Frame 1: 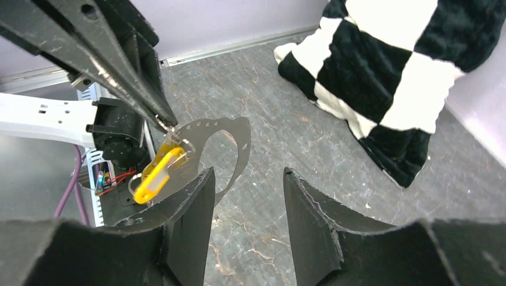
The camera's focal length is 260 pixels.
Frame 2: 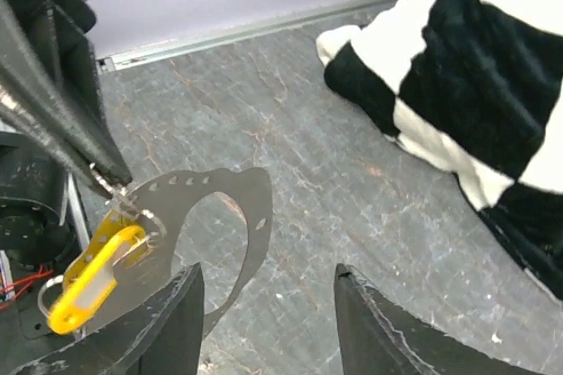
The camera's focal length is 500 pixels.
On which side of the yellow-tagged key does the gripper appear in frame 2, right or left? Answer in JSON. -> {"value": "right"}
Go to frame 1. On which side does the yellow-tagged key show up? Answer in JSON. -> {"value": "left"}
